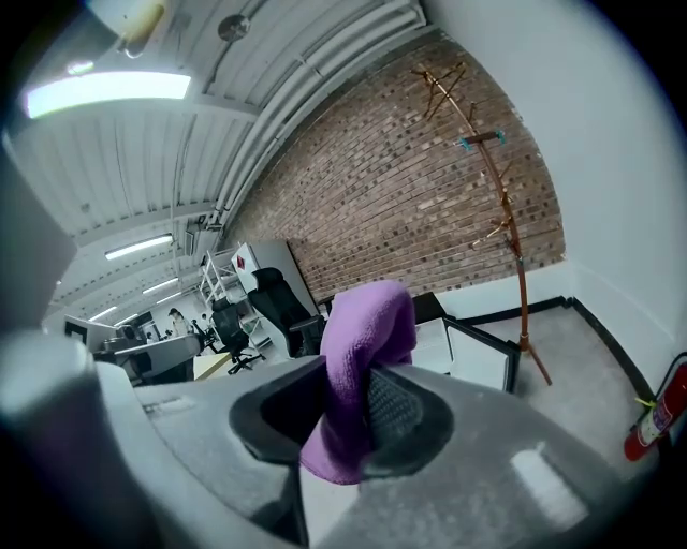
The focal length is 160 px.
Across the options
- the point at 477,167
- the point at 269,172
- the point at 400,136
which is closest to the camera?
the point at 477,167

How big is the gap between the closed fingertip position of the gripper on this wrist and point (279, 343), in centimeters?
209.4

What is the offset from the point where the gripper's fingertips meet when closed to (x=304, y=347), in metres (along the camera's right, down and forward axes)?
(-0.278, 0.448, 0.954)

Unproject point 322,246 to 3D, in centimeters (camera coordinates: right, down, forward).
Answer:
(-25.0, -33.5, 176.2)

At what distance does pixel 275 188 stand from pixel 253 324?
8.479 ft

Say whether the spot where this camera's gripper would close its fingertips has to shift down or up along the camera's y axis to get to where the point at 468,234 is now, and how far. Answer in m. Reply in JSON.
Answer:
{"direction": "up", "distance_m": 0.367}

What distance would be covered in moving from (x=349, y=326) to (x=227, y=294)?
9.345 feet

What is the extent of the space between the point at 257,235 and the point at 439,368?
2.798 meters

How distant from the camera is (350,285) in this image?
1753 mm

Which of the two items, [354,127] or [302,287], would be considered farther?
[302,287]

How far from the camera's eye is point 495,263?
0.964 metres

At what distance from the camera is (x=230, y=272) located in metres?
2.589

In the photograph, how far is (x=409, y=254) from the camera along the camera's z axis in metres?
1.314

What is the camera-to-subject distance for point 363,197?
1.340 metres

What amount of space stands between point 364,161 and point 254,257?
1422 millimetres

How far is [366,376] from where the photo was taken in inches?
3.42

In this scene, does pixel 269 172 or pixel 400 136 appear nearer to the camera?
pixel 400 136

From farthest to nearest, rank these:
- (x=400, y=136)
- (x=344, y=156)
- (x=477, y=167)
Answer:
1. (x=344, y=156)
2. (x=400, y=136)
3. (x=477, y=167)

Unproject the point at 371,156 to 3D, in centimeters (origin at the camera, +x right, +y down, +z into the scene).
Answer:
(22.3, -100.6, 116.2)

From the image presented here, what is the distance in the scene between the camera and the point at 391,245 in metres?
1.371

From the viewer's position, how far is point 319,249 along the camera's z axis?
5.918ft

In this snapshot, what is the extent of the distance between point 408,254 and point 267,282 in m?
1.186

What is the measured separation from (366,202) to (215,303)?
2499 mm

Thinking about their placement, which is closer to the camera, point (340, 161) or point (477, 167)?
point (477, 167)

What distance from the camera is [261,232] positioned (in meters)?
2.269

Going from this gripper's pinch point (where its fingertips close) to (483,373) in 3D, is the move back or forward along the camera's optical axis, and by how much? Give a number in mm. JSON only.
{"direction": "forward", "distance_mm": 414}

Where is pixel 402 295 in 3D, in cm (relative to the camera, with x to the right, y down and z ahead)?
(3.8, 1.3, 10.5)
